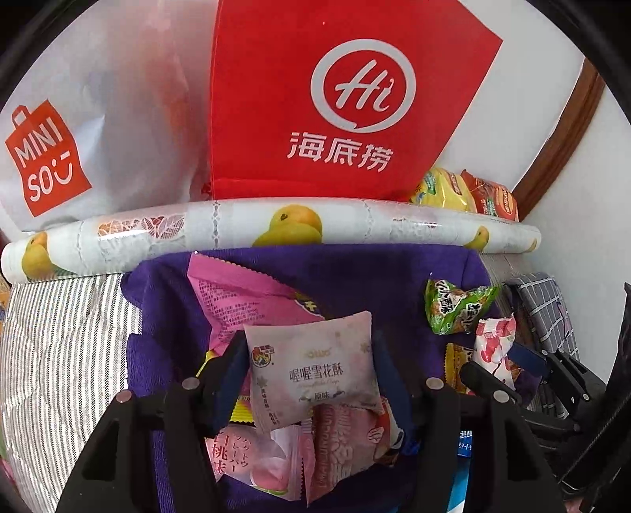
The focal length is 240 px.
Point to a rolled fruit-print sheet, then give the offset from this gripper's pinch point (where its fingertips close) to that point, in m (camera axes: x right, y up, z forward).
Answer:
(276, 225), offset (-0.025, 0.070, 0.042)

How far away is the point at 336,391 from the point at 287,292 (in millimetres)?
68

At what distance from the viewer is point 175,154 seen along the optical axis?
16.6 cm

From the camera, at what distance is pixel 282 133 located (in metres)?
0.167

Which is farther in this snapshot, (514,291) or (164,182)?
(514,291)

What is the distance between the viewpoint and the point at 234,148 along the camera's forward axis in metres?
0.169

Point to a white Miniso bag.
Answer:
(79, 138)

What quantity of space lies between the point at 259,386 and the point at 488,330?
0.502 feet

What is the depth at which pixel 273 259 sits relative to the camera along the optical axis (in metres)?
0.184

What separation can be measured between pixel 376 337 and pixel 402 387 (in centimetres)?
3.6

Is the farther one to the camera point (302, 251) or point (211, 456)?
point (302, 251)

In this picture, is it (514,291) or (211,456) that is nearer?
(211,456)

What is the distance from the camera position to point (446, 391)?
64mm

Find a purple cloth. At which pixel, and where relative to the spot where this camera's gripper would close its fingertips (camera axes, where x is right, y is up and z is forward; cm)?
(166,300), offset (-10.0, 1.7, 1.4)

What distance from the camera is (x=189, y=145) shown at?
0.175 meters

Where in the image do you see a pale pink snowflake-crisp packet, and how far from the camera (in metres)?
(314, 371), 0.099 metres

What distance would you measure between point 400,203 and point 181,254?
19.8 centimetres

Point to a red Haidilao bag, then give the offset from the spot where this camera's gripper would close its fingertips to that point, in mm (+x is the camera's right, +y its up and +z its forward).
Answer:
(327, 99), offset (12, 165, 15)

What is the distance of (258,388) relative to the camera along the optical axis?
9.6 cm

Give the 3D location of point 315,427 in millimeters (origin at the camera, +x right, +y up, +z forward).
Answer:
(2, -77, 105)

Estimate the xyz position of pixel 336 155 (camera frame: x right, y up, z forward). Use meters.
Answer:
(0.022, 0.104, 0.194)

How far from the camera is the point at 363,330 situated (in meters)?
0.112
